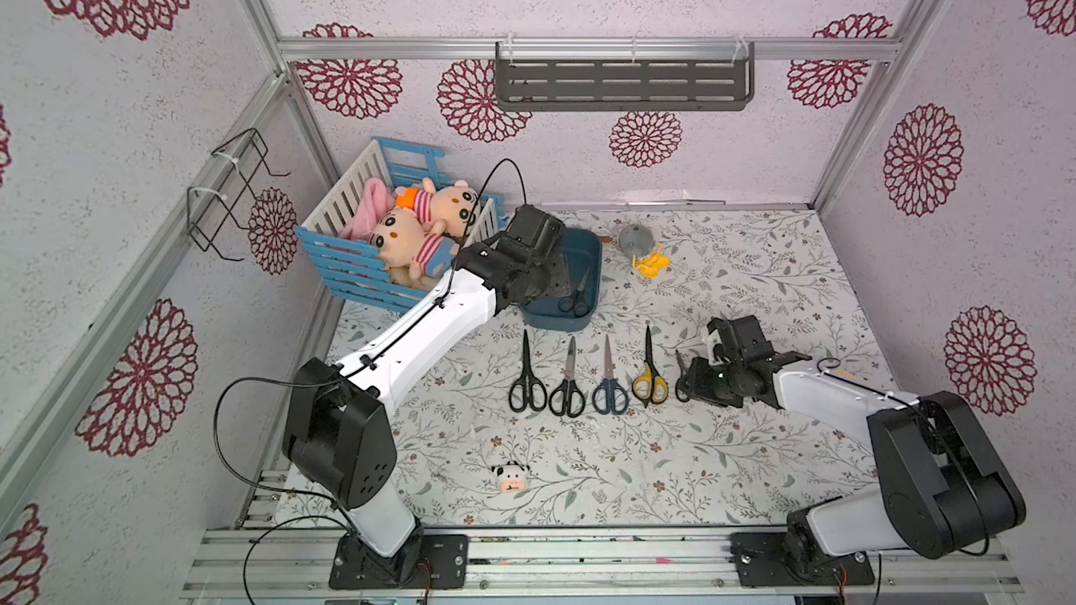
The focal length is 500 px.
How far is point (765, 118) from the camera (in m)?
1.124
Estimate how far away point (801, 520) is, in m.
0.668
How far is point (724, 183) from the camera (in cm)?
125.8
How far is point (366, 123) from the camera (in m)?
1.096
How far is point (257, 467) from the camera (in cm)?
89.6
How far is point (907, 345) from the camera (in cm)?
97.2
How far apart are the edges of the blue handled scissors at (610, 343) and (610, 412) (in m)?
0.136
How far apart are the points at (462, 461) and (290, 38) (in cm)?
84.3
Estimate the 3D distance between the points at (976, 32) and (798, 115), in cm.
34.1
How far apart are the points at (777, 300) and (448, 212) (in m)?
0.731
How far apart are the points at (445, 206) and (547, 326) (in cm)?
33.6
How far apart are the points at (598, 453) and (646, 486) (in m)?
0.095
